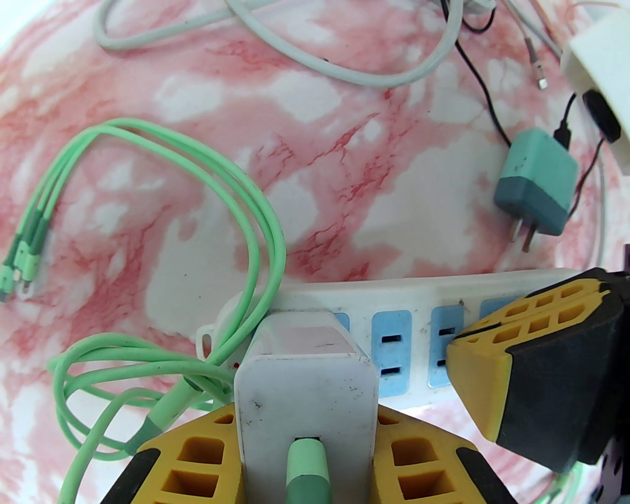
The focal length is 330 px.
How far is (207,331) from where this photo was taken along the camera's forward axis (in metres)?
0.117

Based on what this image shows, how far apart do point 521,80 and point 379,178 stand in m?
0.139

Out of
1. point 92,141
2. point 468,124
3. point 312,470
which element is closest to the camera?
point 312,470

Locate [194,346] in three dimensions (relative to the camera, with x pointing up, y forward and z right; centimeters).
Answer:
(-4.0, 13.4, -4.8)

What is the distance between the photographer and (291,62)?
14.1 centimetres

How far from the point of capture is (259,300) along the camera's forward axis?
0.110 meters

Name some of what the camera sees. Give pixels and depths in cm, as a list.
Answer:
- power strip [418,295]: 11.5 cm
- white plug [304,384]: 5.9 cm
- worktop [344,148]: 14.3 cm

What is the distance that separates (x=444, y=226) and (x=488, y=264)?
34 mm

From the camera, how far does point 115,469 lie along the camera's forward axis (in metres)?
0.125

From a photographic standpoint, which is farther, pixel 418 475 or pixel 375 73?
pixel 375 73

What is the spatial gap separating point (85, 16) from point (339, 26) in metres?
0.159

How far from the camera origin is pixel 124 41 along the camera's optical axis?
0.405 feet

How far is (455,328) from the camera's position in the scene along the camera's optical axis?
11.7 cm

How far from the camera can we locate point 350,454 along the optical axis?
6.0cm

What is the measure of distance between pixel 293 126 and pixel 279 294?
0.076 meters

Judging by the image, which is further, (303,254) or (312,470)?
(303,254)

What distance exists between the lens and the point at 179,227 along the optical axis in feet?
0.438

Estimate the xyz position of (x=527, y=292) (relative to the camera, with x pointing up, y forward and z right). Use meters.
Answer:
(-0.017, 0.123, 0.100)
